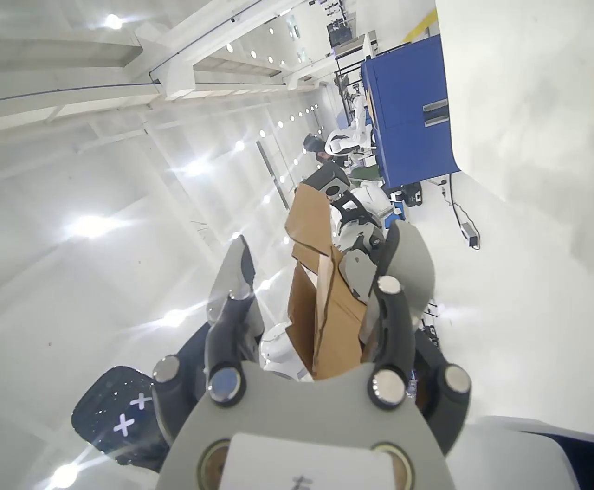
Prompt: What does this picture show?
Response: A sideways view from a robot's gripper shows an open cardboard box between its fingers, with a blue cabinet and robotic equipment in a bright, white industrial space.

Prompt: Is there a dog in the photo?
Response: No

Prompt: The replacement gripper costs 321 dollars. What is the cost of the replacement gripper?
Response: The replacement gripper costs 321 dollars.

Prompt: how far away is the spot at (139,354) from the blue cabinet seen at (408,116)
Response: 4.32 m

Prompt: what is distance of the blue cabinet seen at (408,116) to the camera
Response: 1.04 m

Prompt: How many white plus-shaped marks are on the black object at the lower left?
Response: Two

Prompt: Work out how far the spot at (125,79) is from the camera's viewpoint.
Response: 3.66 m

